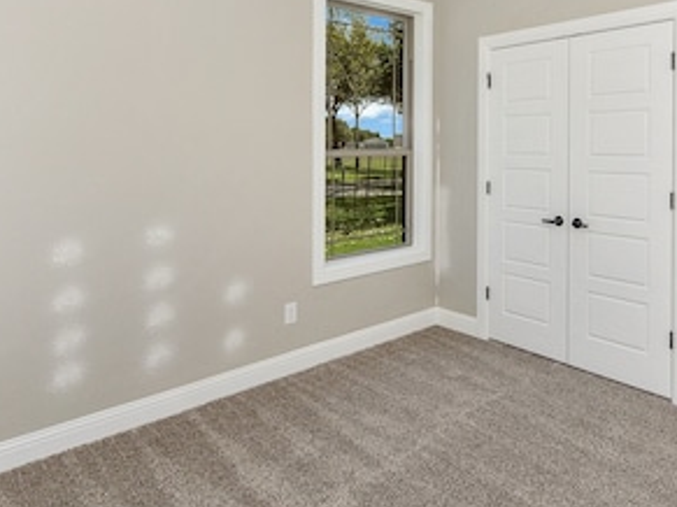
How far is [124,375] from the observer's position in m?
3.00

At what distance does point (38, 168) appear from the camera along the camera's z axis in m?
2.62

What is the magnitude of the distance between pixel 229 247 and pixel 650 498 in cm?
232

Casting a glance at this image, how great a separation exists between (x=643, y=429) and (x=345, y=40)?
2898mm

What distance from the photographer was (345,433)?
285 cm

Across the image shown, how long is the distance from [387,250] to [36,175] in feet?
7.58

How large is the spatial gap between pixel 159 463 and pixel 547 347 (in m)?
2.31

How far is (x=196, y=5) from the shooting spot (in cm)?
291

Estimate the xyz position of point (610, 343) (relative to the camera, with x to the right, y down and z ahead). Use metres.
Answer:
(1.61, 0.50, 3.20)

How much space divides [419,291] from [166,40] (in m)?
2.44

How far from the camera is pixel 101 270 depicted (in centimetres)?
285

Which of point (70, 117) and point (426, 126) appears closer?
point (70, 117)

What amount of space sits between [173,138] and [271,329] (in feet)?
4.09

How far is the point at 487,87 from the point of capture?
12.0 feet

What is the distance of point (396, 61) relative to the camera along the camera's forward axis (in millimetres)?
3969

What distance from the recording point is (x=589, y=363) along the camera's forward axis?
3330mm

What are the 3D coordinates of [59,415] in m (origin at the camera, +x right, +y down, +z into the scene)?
(-1.24, 0.69, 2.85)

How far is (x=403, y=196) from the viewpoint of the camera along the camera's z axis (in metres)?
4.20

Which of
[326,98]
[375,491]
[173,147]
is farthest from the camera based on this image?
[326,98]

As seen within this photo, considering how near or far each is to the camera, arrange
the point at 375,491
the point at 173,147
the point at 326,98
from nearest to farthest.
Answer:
the point at 375,491, the point at 173,147, the point at 326,98

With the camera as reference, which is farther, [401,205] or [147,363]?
[401,205]

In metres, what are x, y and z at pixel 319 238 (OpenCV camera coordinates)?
(-0.09, -0.13, 3.59)

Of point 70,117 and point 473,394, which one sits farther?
point 473,394
